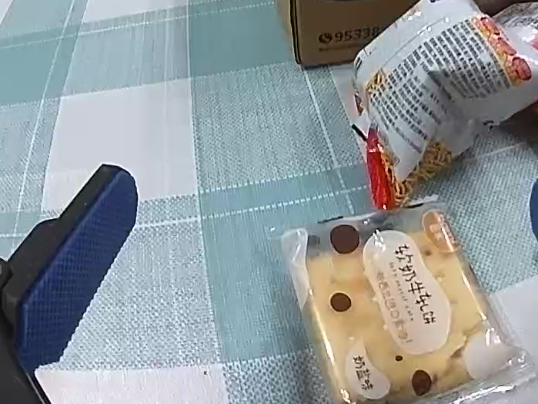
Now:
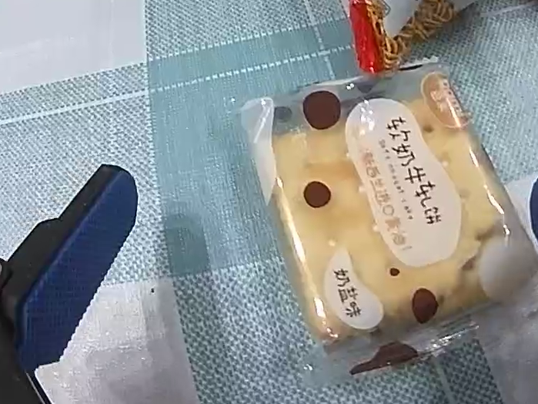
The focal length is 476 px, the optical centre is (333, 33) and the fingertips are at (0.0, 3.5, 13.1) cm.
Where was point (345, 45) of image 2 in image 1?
[363, 185]
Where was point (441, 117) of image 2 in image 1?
[437, 244]
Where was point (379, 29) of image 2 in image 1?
[391, 174]
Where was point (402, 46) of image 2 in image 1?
[408, 188]
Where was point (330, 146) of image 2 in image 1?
[351, 266]
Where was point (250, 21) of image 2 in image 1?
[284, 163]
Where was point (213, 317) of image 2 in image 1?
[255, 393]
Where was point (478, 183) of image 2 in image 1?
[465, 294]
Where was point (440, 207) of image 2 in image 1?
[435, 311]
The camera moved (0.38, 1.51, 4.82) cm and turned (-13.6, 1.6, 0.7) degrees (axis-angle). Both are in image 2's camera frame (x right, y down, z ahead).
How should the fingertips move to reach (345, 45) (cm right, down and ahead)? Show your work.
In image 1: (363, 185)
Lens distortion: too large to triangulate
Depth by eye ≈ 19.7 cm
Right of the camera = (x - centre x) · depth / focal length = (345 - 333) · 19.7 / 476 = 0.5 cm
Down from the camera = (y - centre y) · depth / focal length = (45 - 33) · 19.7 / 476 = 0.5 cm
From the fingertips = (right, down, depth) - fingertips = (0.5, 0.5, 19.7) - (0.0, 3.5, 13.1) = (0.5, -3.0, 6.6) cm
Between the fingers? no
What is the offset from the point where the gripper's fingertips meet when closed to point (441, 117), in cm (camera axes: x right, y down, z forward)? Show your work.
In image 1: (437, 244)
Lens distortion: too large to triangulate
Depth by eye ≈ 15.3 cm
Right of the camera ≈ 3.6 cm
Down from the camera ≈ 2.8 cm
From the fingertips = (right, down, depth) - fingertips = (3.6, 2.8, 15.3) - (0.0, 3.5, 13.1) = (3.6, -0.7, 2.2) cm
Between the fingers? no
